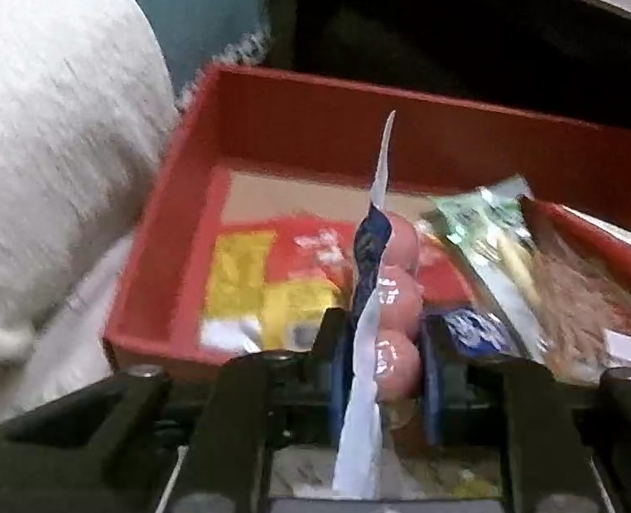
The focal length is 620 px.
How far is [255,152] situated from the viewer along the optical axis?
0.374 meters

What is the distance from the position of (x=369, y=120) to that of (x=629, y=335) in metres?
0.190

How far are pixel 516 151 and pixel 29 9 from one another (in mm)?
281

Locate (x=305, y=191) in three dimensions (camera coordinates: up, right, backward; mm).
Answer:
(40, -6, -374)

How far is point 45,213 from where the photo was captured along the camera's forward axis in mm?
241

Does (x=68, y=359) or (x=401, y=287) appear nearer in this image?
(x=401, y=287)

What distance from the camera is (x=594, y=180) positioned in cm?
36.7

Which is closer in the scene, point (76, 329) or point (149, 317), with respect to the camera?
point (149, 317)

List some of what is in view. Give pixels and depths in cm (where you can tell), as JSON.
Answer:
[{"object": "clear sausage pack", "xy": [380, 313]}, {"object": "yellow packet", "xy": [248, 280], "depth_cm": 30.1}, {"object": "red box", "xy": [421, 139], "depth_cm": 35.8}]

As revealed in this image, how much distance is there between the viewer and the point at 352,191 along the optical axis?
378 millimetres

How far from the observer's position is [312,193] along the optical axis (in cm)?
37.3

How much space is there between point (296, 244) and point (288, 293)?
3.1 centimetres

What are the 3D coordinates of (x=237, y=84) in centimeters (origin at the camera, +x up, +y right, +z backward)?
(9.7, -4.6, -34.1)

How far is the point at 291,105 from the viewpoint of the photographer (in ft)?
1.143

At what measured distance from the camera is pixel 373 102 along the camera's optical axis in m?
0.342

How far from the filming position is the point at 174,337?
11.62 inches

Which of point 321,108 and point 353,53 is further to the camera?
point 353,53

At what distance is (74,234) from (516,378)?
22.2 centimetres
